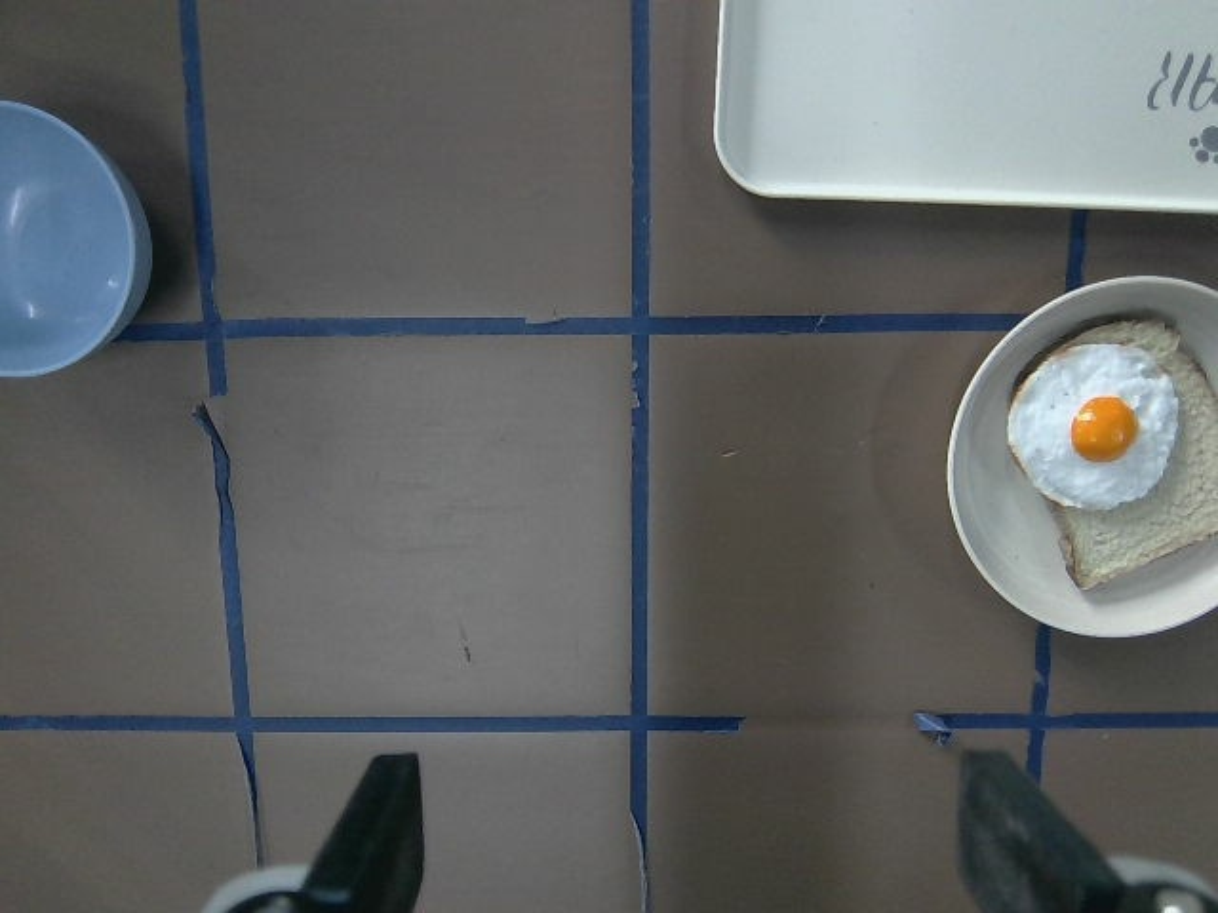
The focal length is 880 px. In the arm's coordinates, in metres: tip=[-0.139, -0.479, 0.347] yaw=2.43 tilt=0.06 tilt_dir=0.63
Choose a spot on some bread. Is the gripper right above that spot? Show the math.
Bread: at (1106, 543)
Spot straight below the gripper: (644, 462)
Error right in the image ~ 0.259 m
Error up in the image ~ -0.045 m
Image right, in the arm's axes = (cos(yaw), sin(yaw)) = (cos(2.43), sin(2.43)) = (-0.757, 0.653)
Image up, in the arm's axes = (-sin(yaw), cos(yaw)) = (-0.653, -0.757)
Move = error right * image right + error up * image up = 0.259 * (-0.757, 0.653) + (-0.045) * (-0.653, -0.757) = (-0.167, 0.203) m
New position = tip + move = (-0.139, -0.479) + (-0.167, 0.203) = (-0.306, -0.276) m
Length of the move = sqrt((-0.167)**2 + 0.203**2) = 0.263 m
Lined up (within 0.02 m)? 0.263 >= 0.02, so no
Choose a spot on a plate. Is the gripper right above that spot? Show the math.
Plate: at (1003, 522)
Spot straight below the gripper: (644, 462)
Error right in the image ~ 0.205 m
Error up in the image ~ -0.034 m
Image right, in the arm's axes = (cos(yaw), sin(yaw)) = (cos(2.43), sin(2.43)) = (-0.757, 0.653)
Image up, in the arm's axes = (-sin(yaw), cos(yaw)) = (-0.653, -0.757)
Move = error right * image right + error up * image up = 0.205 * (-0.757, 0.653) + (-0.034) * (-0.653, -0.757) = (-0.133, 0.160) m
New position = tip + move = (-0.139, -0.479) + (-0.133, 0.160) = (-0.272, -0.319) m
Length of the move = sqrt((-0.133)**2 + 0.160**2) = 0.208 m
Lined up (within 0.02 m)? 0.208 >= 0.02, so no
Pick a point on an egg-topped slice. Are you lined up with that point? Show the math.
Egg-topped slice: at (1093, 413)
Spot straight below the gripper: (644, 462)
Error right in the image ~ 0.238 m
Error up in the image ~ 0.030 m
Image right, in the arm's axes = (cos(yaw), sin(yaw)) = (cos(2.43), sin(2.43)) = (-0.757, 0.653)
Image up, in the arm's axes = (-sin(yaw), cos(yaw)) = (-0.653, -0.757)
Move = error right * image right + error up * image up = 0.238 * (-0.757, 0.653) + 0.030 * (-0.653, -0.757) = (-0.200, 0.133) m
New position = tip + move = (-0.139, -0.479) + (-0.200, 0.133) = (-0.339, -0.346) m
Length of the move = sqrt((-0.200)**2 + 0.133**2) = 0.240 m
Lined up (within 0.02 m)? 0.240 >= 0.02, so no
